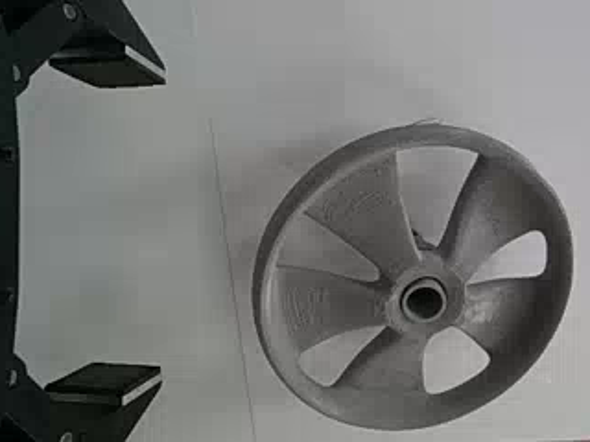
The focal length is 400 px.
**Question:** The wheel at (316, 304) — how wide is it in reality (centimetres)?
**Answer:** 27.2 centimetres.

